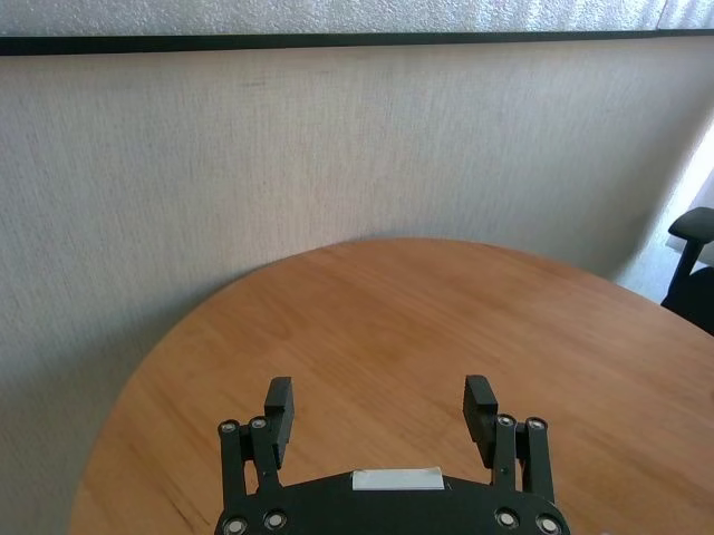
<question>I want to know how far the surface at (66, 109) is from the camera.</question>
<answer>About 34.3 centimeters</answer>
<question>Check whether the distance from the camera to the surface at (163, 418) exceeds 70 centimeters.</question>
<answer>No</answer>
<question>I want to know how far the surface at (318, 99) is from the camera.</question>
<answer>About 46.0 centimeters</answer>
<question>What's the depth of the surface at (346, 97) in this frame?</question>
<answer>About 47.6 centimeters</answer>
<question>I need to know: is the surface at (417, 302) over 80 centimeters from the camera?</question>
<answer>No</answer>
